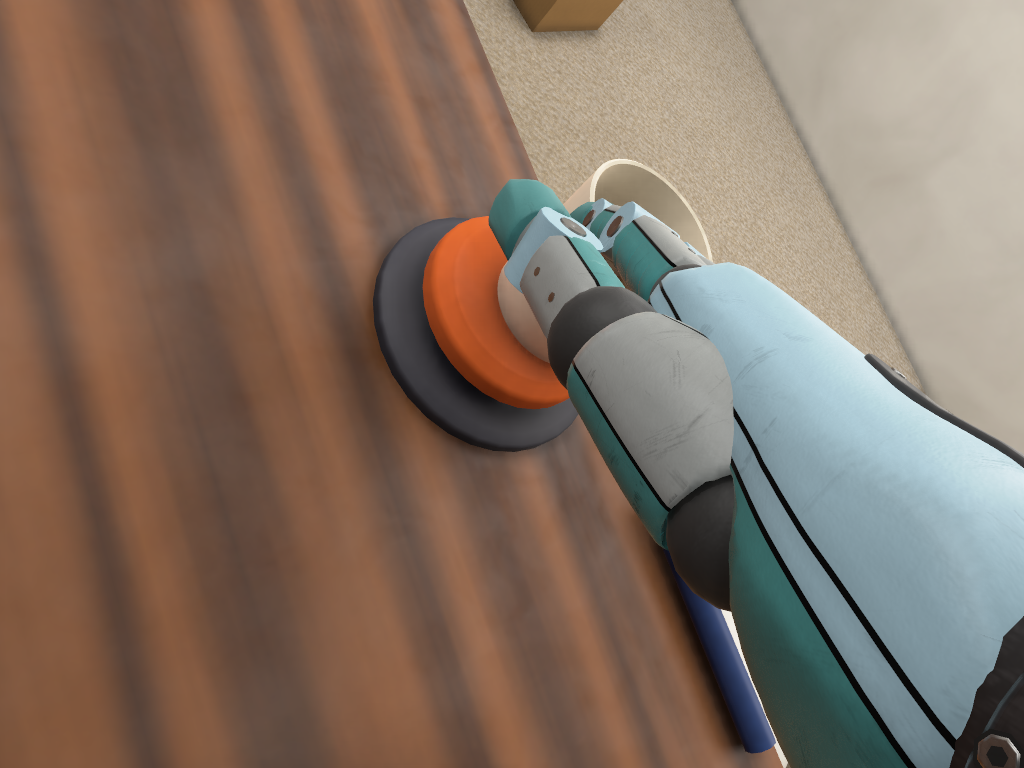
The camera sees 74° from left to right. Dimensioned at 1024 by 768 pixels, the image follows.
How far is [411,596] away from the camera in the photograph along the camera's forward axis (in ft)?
0.883

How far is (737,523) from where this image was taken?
3.48 inches

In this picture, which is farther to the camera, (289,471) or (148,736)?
(289,471)

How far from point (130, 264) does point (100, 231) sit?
0.016 meters

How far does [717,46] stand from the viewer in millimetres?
2443

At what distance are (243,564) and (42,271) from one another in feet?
0.401

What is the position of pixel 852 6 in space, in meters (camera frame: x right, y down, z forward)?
(1.172, -1.299, 2.357)

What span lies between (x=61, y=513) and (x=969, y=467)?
9.36 inches

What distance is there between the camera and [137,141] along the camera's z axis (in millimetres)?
272

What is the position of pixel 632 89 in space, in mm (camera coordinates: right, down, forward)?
(351, -857, 1993)

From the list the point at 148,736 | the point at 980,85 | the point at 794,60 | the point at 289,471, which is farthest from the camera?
the point at 794,60

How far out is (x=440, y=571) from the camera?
280mm

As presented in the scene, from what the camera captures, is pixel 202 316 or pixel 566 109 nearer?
pixel 202 316

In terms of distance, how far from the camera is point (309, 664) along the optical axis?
23.9cm

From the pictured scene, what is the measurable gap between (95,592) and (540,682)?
0.171m

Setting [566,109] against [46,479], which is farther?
[566,109]

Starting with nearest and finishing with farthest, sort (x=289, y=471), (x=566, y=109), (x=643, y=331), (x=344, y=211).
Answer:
(x=643, y=331) < (x=289, y=471) < (x=344, y=211) < (x=566, y=109)

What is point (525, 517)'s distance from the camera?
12.36 inches

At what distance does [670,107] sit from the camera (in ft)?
6.838

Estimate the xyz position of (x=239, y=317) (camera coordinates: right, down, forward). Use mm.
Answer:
(-107, -26, 270)

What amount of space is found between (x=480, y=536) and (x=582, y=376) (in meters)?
0.192

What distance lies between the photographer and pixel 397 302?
0.304 meters

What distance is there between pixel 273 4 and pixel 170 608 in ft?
0.935
